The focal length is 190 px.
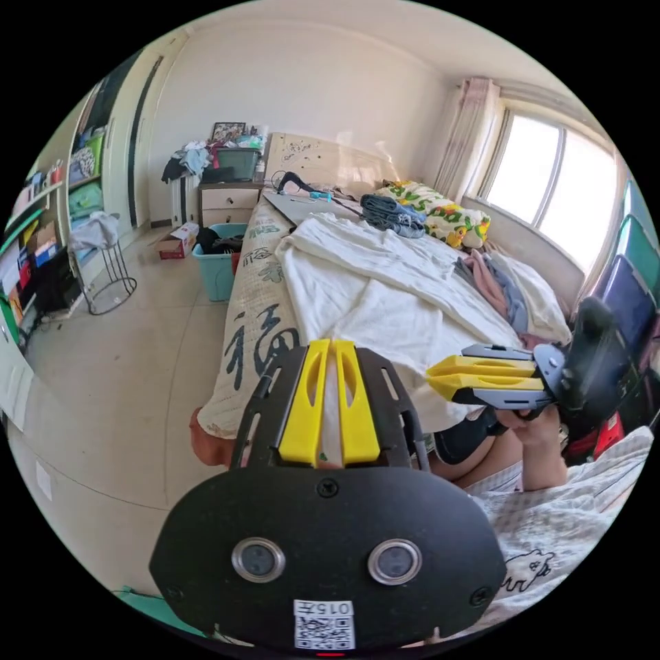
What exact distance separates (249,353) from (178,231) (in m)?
1.865

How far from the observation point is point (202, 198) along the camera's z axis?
1.342 m

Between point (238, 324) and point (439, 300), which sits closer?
point (238, 324)

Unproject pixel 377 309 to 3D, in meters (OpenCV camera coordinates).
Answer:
(0.071, -0.044, 0.294)

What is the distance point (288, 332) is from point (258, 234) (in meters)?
0.463

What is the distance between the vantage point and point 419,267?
1.591 feet

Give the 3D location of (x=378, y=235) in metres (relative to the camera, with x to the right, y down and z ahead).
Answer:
(0.190, -0.420, 0.719)

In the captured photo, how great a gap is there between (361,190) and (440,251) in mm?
1991

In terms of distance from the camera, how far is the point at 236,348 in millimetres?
242

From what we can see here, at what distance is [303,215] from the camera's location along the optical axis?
2.489ft

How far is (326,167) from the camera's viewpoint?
6.240ft

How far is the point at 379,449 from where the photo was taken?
6.1 cm

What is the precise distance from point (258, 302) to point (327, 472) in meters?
0.281

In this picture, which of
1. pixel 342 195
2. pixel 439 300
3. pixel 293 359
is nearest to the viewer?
pixel 293 359

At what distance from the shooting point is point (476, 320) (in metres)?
0.381

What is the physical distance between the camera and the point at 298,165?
1.796 m

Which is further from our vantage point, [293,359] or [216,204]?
[216,204]

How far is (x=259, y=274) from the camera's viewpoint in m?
0.347

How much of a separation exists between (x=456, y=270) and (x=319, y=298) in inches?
31.04

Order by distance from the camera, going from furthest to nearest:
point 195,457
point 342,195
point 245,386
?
point 342,195, point 195,457, point 245,386

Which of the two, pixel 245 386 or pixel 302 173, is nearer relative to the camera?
pixel 245 386

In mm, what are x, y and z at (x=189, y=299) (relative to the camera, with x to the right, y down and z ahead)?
(-896, -239, 1005)

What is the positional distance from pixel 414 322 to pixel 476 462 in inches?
19.53
